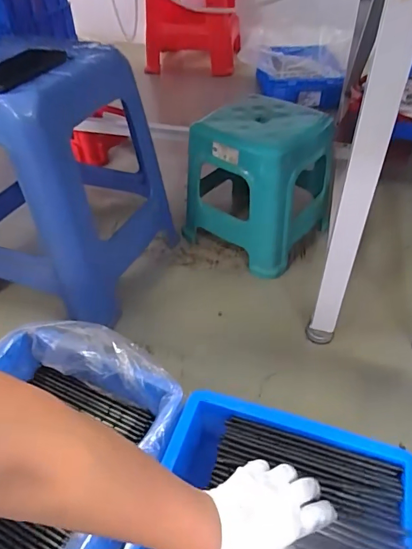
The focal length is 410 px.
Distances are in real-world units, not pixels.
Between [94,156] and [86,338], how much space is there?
0.830 metres

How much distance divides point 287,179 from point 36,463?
65.3cm

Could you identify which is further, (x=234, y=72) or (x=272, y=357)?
(x=234, y=72)

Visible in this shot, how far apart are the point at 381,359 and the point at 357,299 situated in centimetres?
16.8

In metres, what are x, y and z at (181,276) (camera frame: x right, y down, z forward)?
(-0.054, 0.005, 0.916)

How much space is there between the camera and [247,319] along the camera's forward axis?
817mm

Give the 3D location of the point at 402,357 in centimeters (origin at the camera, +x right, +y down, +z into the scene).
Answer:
(36.1, 15.1, 74.1)

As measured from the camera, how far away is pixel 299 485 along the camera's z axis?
441 mm

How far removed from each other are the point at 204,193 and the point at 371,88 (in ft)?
1.945

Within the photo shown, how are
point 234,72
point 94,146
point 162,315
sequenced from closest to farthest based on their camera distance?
point 162,315, point 94,146, point 234,72

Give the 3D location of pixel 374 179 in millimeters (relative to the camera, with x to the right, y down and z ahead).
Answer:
(220, -125, 535)

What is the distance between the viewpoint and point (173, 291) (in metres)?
0.888

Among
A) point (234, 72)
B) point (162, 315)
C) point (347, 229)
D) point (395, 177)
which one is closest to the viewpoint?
point (347, 229)

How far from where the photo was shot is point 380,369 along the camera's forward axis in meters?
0.747

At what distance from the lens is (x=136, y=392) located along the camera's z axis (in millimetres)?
619

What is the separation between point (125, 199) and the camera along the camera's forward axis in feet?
3.710

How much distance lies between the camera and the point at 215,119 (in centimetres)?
84.1

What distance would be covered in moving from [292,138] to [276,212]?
0.466ft

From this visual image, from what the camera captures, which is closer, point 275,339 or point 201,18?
point 275,339

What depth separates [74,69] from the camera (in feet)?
2.154

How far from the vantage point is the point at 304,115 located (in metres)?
0.843

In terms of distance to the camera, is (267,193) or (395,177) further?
(395,177)

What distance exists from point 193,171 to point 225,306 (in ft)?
0.978
